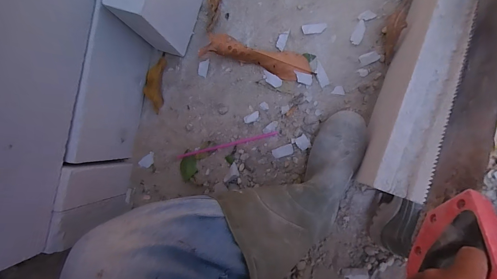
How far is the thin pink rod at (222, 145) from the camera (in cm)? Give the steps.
Edge pixels: (177, 158), (277, 132)
Physical size ~ 24.3 cm
Size in pixels = sqrt((277 - 177)**2 + (158 - 132)**2) = 103 px
Focal length ~ 260 px
Depth = focal length * physical size / size in pixels = 260 * 24.3 / 103 = 61.3 cm
